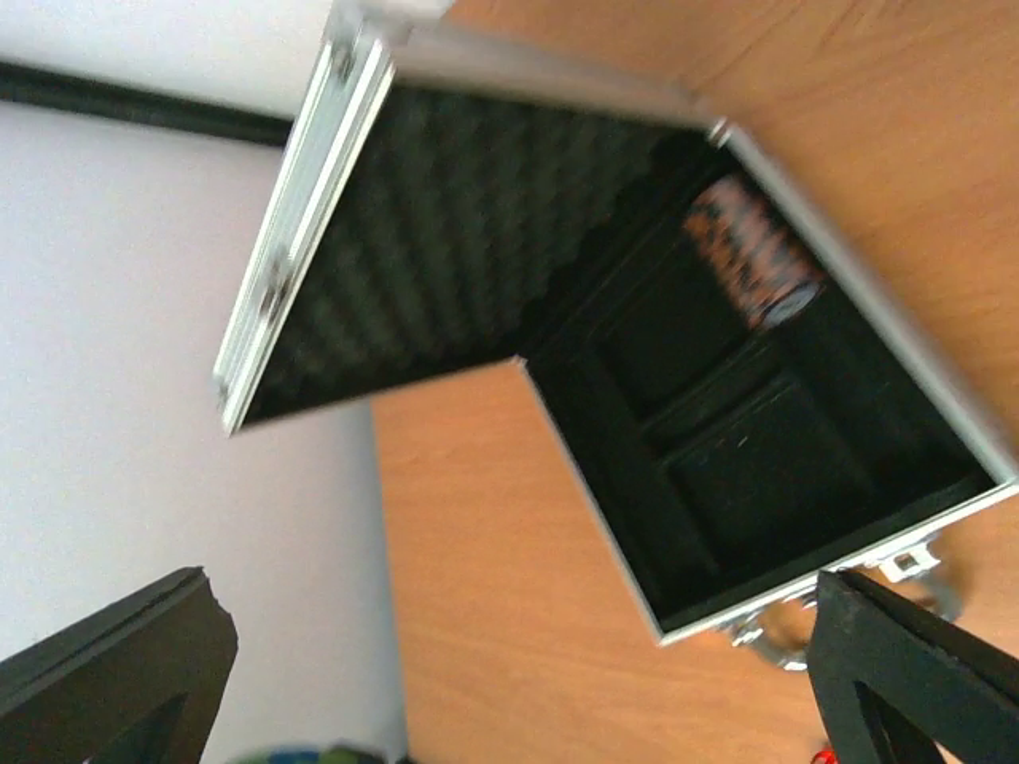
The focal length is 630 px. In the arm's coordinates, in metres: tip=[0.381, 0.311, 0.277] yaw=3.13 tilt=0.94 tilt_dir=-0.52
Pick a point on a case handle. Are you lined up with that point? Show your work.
Case handle: pixel (914, 564)
Where the gripper would land if lowered vertically: (974, 452)
Offset right in the picture ≈ -0.020 m
Offset up in the picture ≈ -0.050 m
Picture right, in the arm's axes = (cos(yaw), sin(yaw)) = (cos(3.13), sin(3.13)) = (-1.000, 0.012)
Picture up, in the arm's axes = (-sin(yaw), cos(yaw)) = (-0.012, -1.000)
Move = offset right * picture right + offset up * picture up = -0.020 * (-1.000, 0.012) + (-0.050) * (-0.012, -1.000) = (0.021, 0.050) m
Target = tip + move = (0.381, 0.311) + (0.021, 0.050) = (0.402, 0.361) m
Distance to move = sqrt(0.021^2 + 0.050^2) = 0.054 m
Lined up (within 0.02 m)? 0.054 >= 0.02, so no
